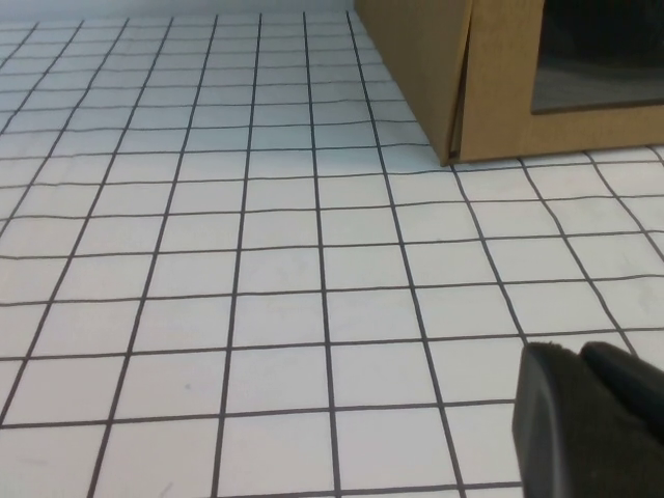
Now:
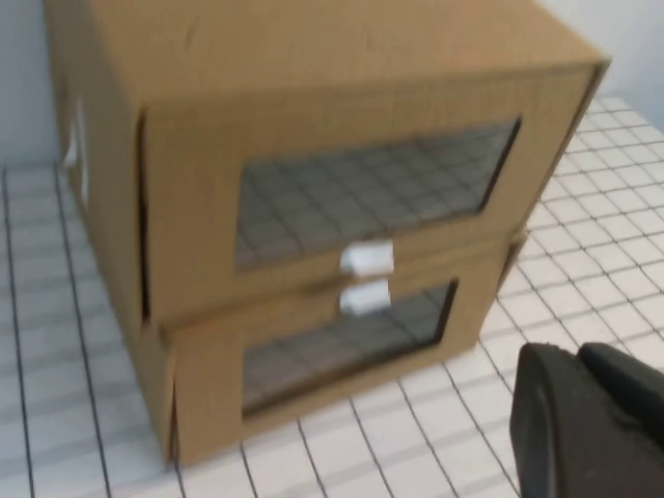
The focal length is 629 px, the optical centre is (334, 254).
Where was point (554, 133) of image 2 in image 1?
out of view
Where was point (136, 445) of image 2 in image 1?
[411, 154]
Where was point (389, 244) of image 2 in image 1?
out of view
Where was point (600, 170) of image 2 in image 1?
out of view
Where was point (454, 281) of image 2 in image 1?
out of view
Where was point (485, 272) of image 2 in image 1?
out of view
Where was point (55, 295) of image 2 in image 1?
[343, 72]
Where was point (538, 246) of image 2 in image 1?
out of view
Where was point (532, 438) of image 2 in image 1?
on the gripper
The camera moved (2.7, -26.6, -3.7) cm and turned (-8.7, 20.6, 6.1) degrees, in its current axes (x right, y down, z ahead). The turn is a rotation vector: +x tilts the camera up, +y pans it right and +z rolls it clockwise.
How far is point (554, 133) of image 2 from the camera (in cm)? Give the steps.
Same point in image 1: out of view, so can't triangulate
Depth ≈ 39.5 cm
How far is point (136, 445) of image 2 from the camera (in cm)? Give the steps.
Same point in image 1: (411, 154)
Lens distortion: small
Without the rotation = (411, 154) rotated by (8.7, -20.6, -6.1) degrees = (163, 53)
Parallax in y = 53 - 445 = -392 px
Pixels from centre = 53 - 254 = -201 px
Depth = (focal length × move down - pixels from centre × move ahead) / parallax = (629 × (-26.6) - (-201) × (-3.7)) / (-392) = (-16731.4 - 743.7) / (-392) = -17475.1 / (-392) = 44.6 cm
